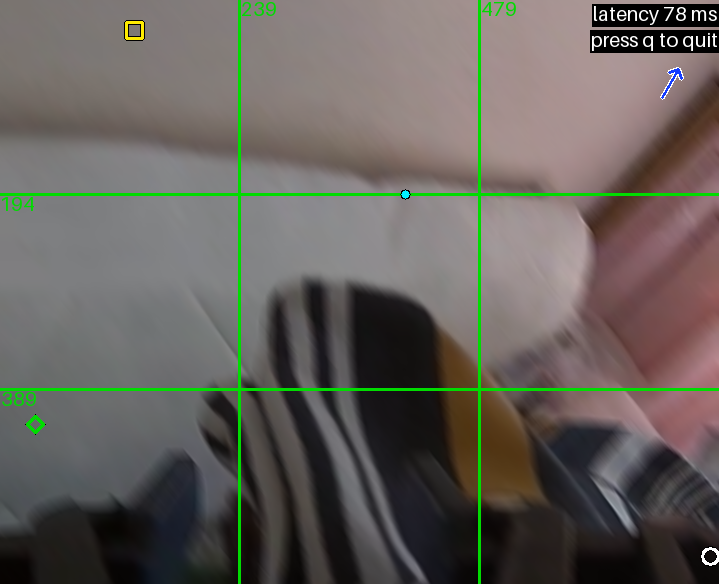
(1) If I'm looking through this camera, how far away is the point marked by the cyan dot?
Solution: Approx. 71.9 cm.
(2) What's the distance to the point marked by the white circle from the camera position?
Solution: Approx. 8.3 cm.
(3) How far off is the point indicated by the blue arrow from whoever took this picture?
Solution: Approx. 123.3 cm.
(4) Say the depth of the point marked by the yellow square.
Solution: Approx. 39.1 cm.
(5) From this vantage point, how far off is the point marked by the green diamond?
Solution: Approx. 32.6 cm.
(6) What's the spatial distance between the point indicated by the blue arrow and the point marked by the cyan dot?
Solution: Approx. 82.3 cm.
